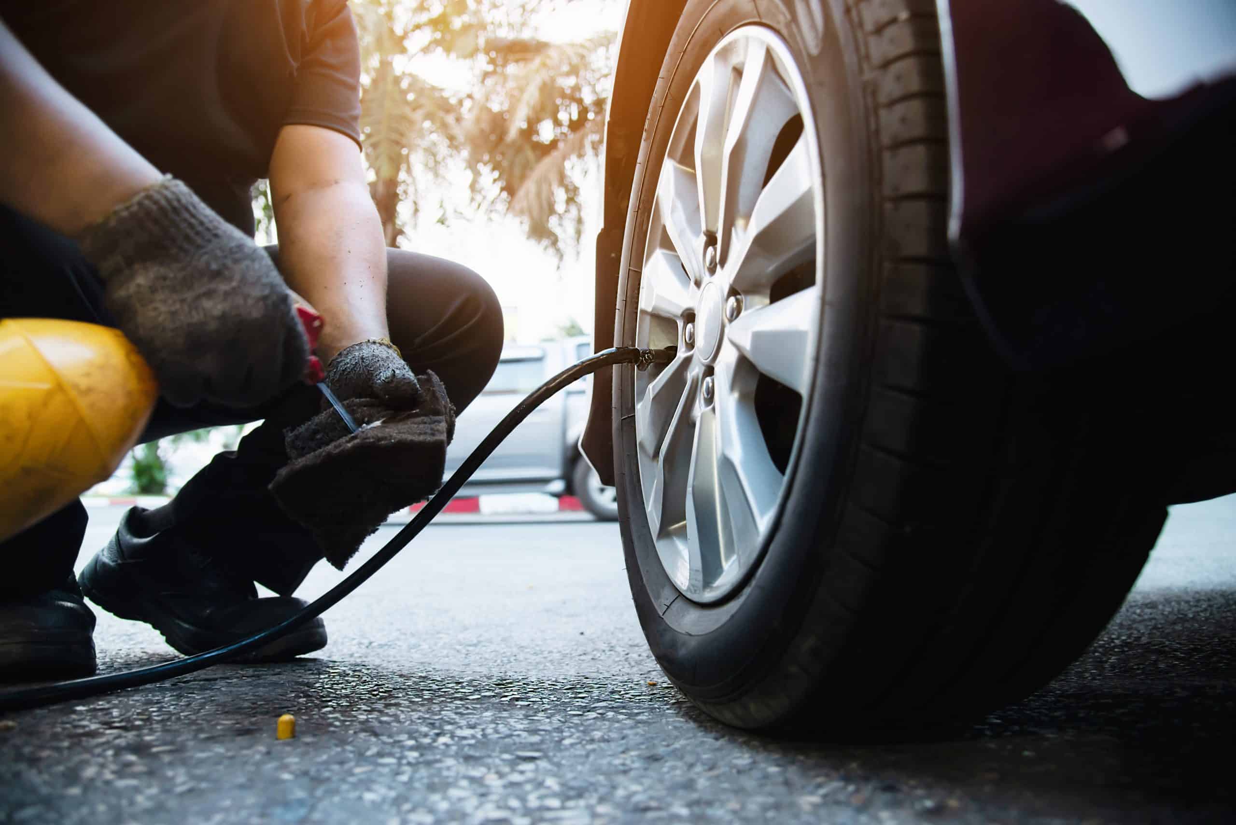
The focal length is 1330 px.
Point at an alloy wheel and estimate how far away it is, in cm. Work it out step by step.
Location: (729, 311)
Endpoints: (705, 598), (754, 25)
Size in pixels = √((754 - 705)² + (598 - 25)²) = 575 px
Actual size ≈ 47.5 cm
Depth = focal length · actual size / size in pixels = 1330 · 47.5 / 575 = 109.9 cm
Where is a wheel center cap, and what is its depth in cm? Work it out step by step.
Location: (709, 321)
Endpoints: (706, 359), (709, 283)
Size in pixels = √((709 - 706)² + (359 - 283)²) = 76 px
Actual size ≈ 6.5 cm
Depth = focal length · actual size / size in pixels = 1330 · 6.5 / 76 = 113.8 cm
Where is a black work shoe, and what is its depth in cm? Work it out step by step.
Location: (189, 596)
Endpoints: (91, 560), (323, 646)
Size in pixels = √((323 - 91)² + (646 - 560)²) = 247 px
Actual size ≈ 25.7 cm
Depth = focal length · actual size / size in pixels = 1330 · 25.7 / 247 = 138.4 cm
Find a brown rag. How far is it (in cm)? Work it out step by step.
Location: (365, 466)
Endpoints: (293, 518), (449, 404)
Size in pixels = √((449 - 293)² + (518 - 404)²) = 193 px
Actual size ≈ 16.2 cm
Depth = focal length · actual size / size in pixels = 1330 · 16.2 / 193 = 111.6 cm
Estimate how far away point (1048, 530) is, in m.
0.850
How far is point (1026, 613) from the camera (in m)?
0.880
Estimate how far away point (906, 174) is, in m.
0.847
